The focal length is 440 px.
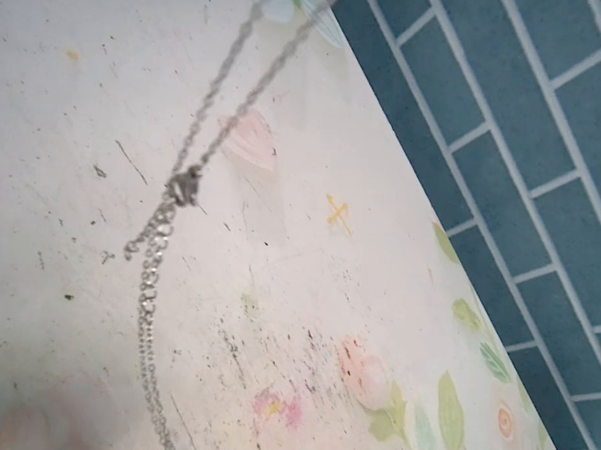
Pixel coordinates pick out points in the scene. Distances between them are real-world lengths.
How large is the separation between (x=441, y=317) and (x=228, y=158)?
181 millimetres

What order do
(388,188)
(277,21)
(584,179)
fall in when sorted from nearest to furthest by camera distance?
(277,21), (388,188), (584,179)

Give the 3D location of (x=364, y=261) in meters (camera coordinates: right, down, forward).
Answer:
(0.037, 0.023, 0.262)

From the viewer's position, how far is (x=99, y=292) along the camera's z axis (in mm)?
147

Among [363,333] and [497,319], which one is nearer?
[363,333]

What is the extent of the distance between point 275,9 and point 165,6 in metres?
0.09

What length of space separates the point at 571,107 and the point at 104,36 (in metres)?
0.31

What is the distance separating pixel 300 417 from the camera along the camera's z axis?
0.607 feet

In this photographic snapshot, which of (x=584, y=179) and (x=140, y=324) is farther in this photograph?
(x=584, y=179)

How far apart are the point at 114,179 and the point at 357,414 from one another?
15.1 cm

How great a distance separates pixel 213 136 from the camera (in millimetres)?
215

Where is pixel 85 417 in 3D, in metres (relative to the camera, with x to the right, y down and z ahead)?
(-0.068, 0.057, 0.128)

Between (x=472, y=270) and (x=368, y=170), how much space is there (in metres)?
0.17

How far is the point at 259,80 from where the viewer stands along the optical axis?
0.26 meters

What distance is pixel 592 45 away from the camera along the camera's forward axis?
1.061ft

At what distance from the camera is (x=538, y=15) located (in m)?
0.33

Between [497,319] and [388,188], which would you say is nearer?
[388,188]

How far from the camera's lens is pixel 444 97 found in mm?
382

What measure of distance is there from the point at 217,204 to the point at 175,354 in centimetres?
6.9

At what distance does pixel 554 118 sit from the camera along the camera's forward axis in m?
0.34

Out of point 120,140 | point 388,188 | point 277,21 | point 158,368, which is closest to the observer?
point 158,368

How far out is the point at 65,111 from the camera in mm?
167

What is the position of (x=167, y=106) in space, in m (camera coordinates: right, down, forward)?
(-0.059, -0.046, 0.202)
